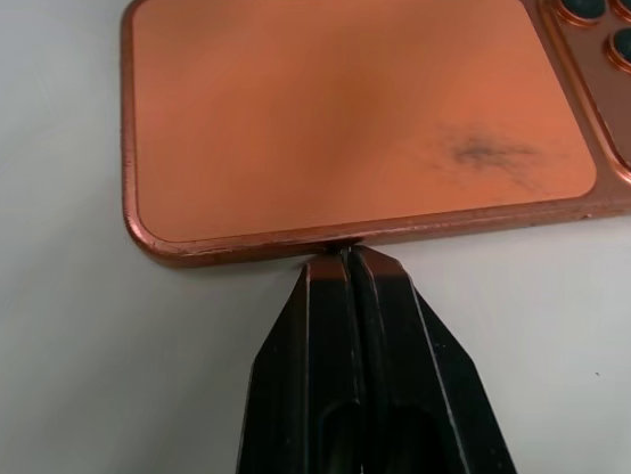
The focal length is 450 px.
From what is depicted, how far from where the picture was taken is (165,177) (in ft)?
0.308

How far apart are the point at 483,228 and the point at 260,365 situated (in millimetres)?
69

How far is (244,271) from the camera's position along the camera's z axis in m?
0.097

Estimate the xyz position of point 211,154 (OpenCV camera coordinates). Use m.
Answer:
(-0.022, -0.018, 0.096)

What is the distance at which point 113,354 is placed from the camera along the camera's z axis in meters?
0.096

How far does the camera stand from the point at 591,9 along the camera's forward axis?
0.126 metres

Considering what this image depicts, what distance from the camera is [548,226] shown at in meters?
0.115

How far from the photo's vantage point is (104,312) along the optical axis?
9.9cm

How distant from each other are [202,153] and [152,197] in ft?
0.046

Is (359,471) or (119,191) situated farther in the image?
(119,191)

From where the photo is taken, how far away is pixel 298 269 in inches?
3.73

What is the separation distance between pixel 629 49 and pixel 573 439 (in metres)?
0.103

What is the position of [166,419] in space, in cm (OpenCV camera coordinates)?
(-3.1, 3.8, 9.1)

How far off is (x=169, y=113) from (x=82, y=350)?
5.5 centimetres

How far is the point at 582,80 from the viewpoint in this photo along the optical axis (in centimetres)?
11.7

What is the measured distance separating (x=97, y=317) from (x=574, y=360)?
0.111 metres

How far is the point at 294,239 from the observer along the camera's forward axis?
91mm

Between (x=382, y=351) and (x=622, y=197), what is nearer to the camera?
(x=382, y=351)

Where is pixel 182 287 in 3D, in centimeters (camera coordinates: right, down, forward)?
(-2.9, 1.1, 9.9)

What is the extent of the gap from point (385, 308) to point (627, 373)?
0.078m

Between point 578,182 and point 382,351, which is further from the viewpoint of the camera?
point 578,182
